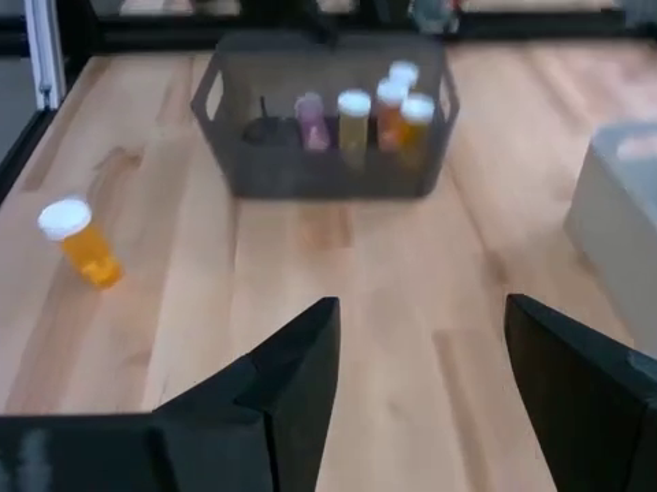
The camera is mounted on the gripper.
<question>Would at least one of these be false in the camera view: 'the white cap near (x=66, y=216) is left of the gripper', 'the gripper is right of the white cap near (x=66, y=216)'?
Options: no | yes</question>
<answer>no</answer>
<question>If the photo were rotated 360 degrees, which side would the white cap near (x=66, y=216) end up on, left or right?
Options: left | right</question>
<answer>left</answer>
